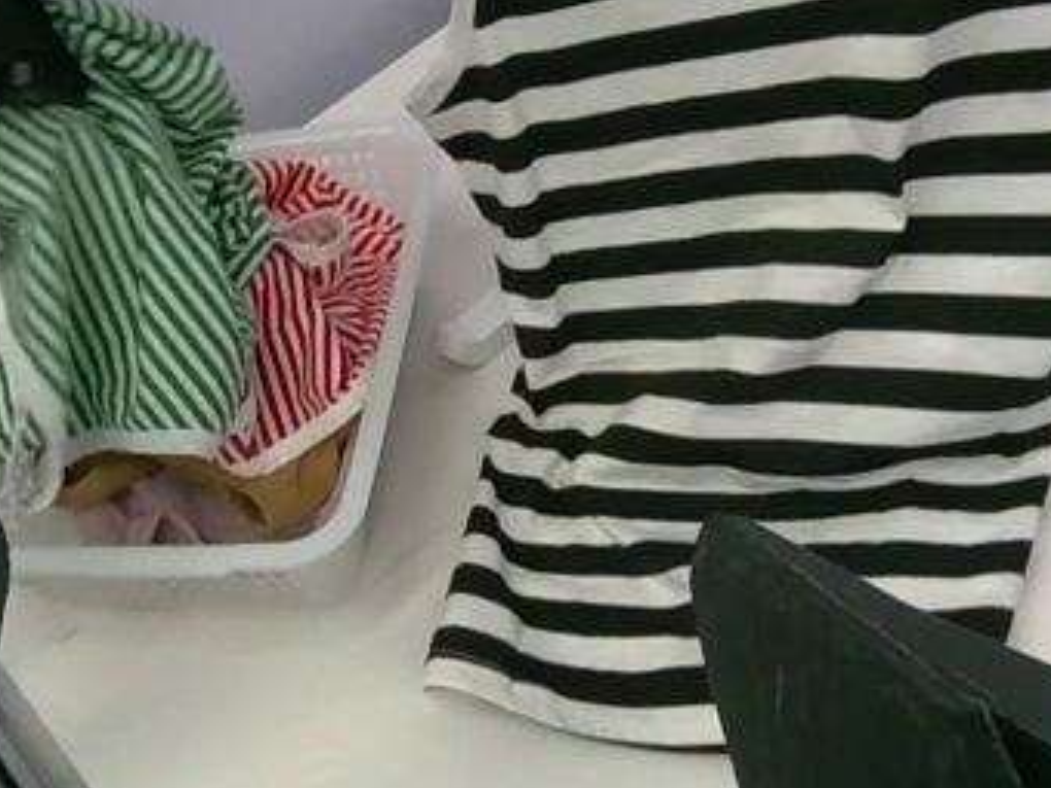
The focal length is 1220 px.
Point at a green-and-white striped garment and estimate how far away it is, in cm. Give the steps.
Position in the image: (91, 236)
Edges: (84, 454), (99, 0)
Size in pixels = sqrt((99 - 84)^2 + (454 - 0)^2) = 454 px
Actual size ≈ 22.8 cm
Depth = focal length * actual size / size in pixels = 1220 * 22.8 / 454 = 61.3 cm
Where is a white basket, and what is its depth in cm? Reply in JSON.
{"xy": [372, 159], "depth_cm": 80.2}
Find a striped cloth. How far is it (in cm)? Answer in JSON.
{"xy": [814, 91], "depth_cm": 56.7}
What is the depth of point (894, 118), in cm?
54.7
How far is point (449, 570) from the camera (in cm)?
67.2
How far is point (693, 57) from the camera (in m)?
0.578
